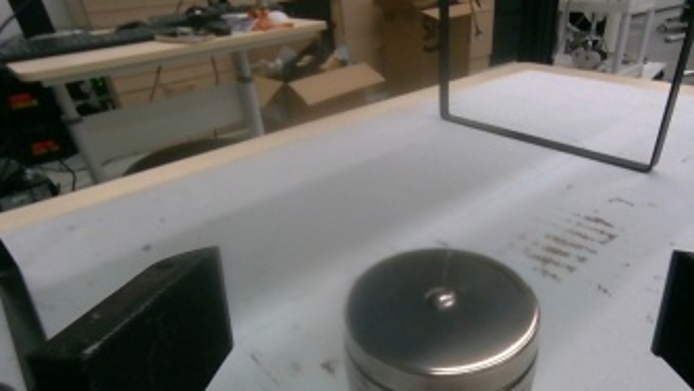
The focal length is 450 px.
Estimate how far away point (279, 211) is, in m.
0.296
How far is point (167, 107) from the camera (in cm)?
152.5
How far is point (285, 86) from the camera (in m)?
2.069
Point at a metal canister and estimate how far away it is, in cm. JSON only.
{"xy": [439, 375], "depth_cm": 8.0}
